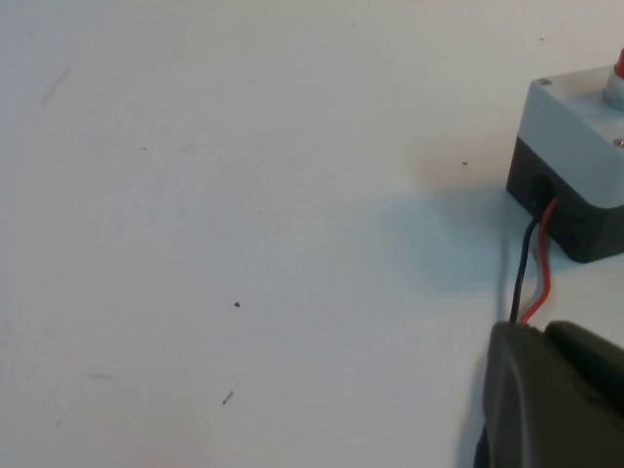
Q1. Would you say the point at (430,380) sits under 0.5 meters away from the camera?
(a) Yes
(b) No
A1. a

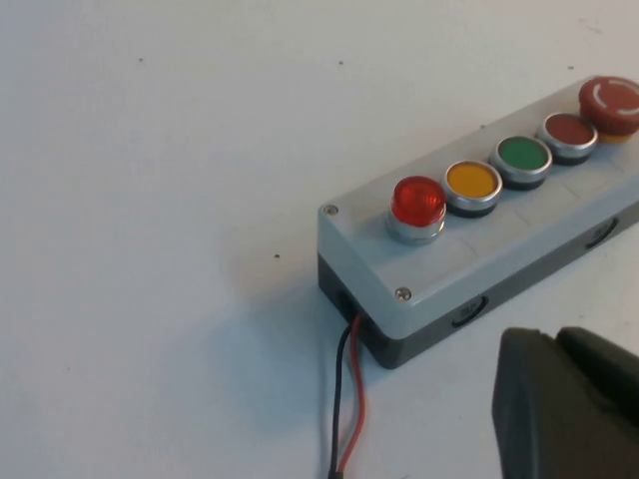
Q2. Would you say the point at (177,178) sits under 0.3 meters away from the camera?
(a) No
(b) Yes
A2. a

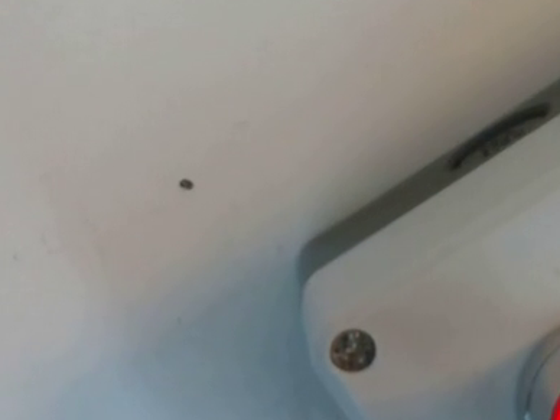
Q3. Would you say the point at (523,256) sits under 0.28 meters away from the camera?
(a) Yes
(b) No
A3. a

